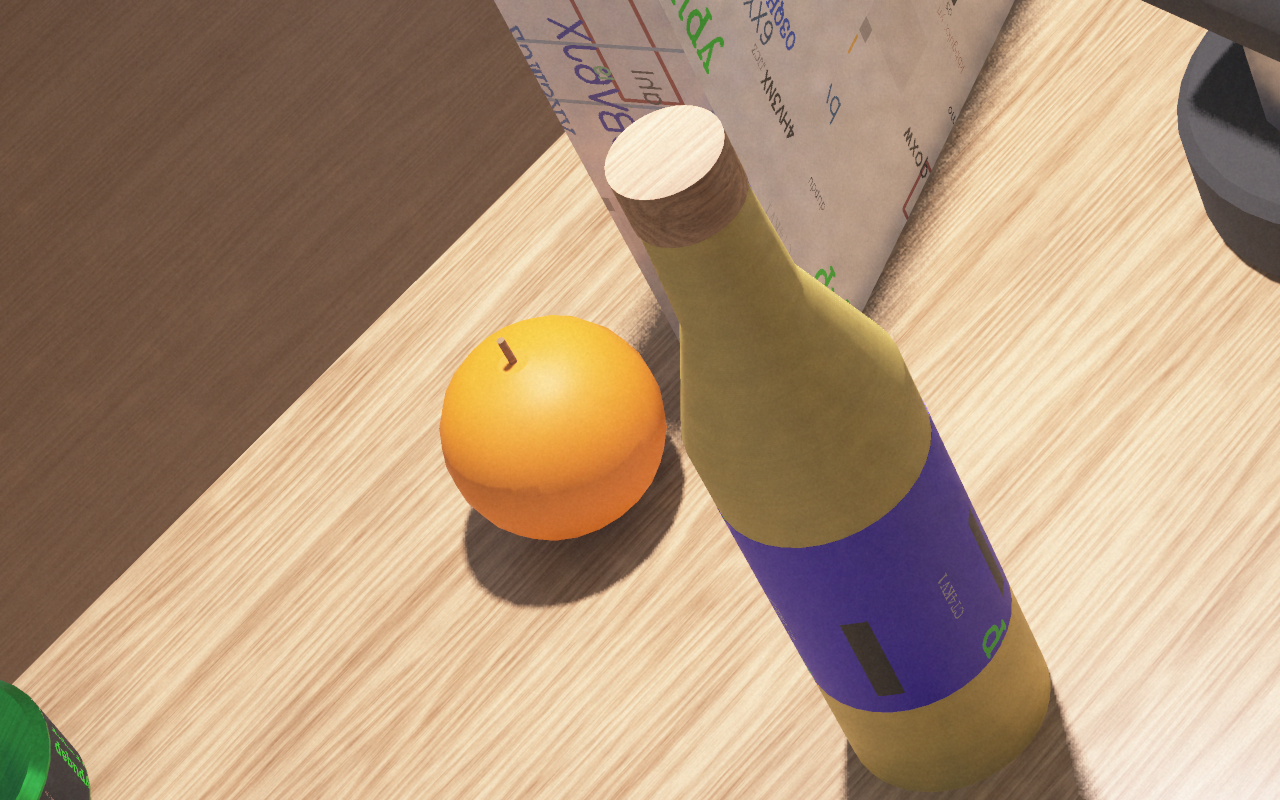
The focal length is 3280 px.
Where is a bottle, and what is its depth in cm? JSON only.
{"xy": [831, 475], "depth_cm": 81.1}
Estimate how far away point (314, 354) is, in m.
2.567
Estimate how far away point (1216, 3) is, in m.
0.919
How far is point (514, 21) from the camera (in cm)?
95.3
